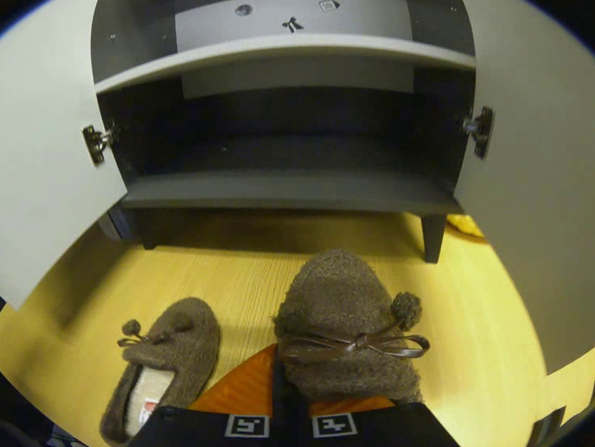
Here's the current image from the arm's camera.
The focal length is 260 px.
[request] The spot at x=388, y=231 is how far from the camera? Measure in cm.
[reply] 39.3
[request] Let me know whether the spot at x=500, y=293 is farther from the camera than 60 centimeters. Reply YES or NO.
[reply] NO
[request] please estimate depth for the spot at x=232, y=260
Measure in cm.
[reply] 35.6
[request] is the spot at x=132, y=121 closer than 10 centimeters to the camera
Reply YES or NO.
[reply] NO
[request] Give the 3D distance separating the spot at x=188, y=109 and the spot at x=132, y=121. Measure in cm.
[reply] 21.3
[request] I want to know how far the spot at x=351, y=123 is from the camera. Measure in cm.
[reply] 49.8
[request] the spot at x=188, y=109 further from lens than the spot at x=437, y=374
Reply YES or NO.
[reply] YES
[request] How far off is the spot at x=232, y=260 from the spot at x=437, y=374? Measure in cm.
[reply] 31.5
